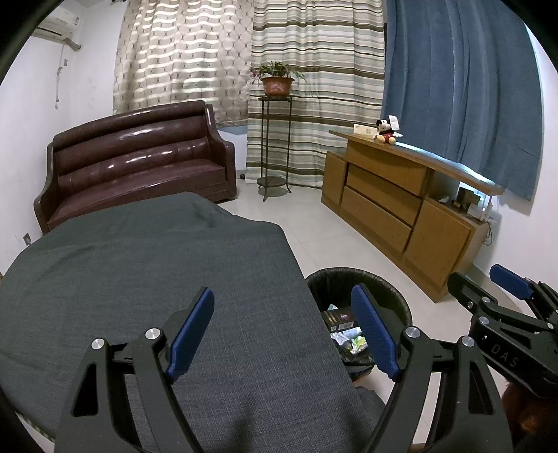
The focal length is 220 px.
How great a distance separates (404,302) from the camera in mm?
386

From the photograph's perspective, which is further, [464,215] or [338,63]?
[338,63]

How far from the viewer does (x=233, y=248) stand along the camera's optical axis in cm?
35.1

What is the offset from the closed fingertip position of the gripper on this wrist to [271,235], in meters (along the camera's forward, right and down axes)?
(0.258, -0.020, -0.033)

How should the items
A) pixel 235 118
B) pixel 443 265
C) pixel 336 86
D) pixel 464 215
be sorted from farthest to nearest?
1. pixel 235 118
2. pixel 336 86
3. pixel 443 265
4. pixel 464 215

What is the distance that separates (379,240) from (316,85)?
1.53 metres

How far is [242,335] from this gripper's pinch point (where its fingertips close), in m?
0.12

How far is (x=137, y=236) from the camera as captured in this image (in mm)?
367

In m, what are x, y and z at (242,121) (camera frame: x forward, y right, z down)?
(2.074, -0.435, -1.235)

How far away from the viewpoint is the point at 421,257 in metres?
1.00

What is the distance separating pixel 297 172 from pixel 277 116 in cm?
61.0

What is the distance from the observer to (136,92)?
1.48 metres

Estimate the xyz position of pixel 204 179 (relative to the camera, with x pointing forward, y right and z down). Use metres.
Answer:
(1.666, -0.649, -0.456)

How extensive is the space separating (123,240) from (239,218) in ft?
0.91

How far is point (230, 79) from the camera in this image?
1.78m

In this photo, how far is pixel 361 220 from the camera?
1461 millimetres

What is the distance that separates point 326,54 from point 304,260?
6.108ft

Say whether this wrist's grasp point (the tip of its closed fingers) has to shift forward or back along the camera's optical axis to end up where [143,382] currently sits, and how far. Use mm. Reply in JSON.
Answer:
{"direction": "back", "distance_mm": 86}

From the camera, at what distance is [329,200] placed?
1.81 metres

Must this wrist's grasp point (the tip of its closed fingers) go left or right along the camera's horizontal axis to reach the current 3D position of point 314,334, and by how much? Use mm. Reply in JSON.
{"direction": "right", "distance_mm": 36}

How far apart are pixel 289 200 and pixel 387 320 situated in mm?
1926

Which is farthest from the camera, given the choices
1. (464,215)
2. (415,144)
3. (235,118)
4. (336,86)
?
(235,118)

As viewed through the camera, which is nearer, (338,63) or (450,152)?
(450,152)

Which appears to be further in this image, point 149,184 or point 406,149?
point 149,184

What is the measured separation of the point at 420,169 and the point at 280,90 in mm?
1265

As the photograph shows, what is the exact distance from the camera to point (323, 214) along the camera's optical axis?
1765 mm

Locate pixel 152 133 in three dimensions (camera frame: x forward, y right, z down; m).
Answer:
(1.633, -1.256, -0.980)
